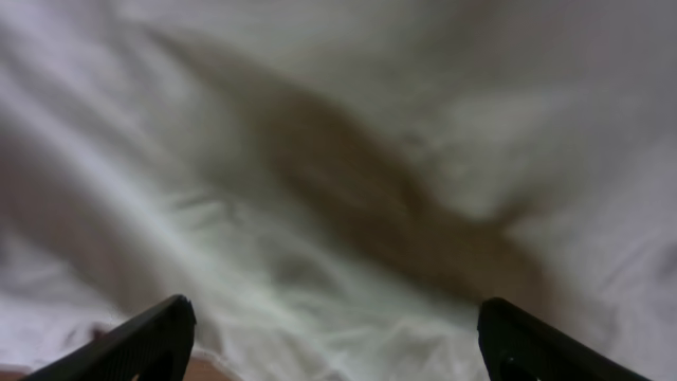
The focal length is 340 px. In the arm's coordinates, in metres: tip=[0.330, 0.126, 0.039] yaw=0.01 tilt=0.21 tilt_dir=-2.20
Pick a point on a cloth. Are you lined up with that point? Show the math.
Cloth: pixel (513, 93)
Spot straight below the gripper: (350, 214)
Gap right in the image: about 0.045 m
Gap up in the image: about 0.049 m
Image right, in the arm's axes = (cos(yaw), sin(yaw)) = (cos(0.01), sin(0.01)) = (1.000, 0.010)
Image up, in the arm's axes = (-sin(yaw), cos(yaw)) = (-0.010, 1.000)
Move = gap right * image right + gap up * image up = 0.045 * (1.000, 0.010) + 0.049 * (-0.010, 1.000) = (0.045, 0.049) m
New position = tip + move = (0.330, 0.126) + (0.045, 0.049) = (0.375, 0.175) m
Length of the move = sqrt(0.045^2 + 0.049^2) = 0.067 m
Lined up (within 0.02 m)? 0.067 >= 0.02, so no
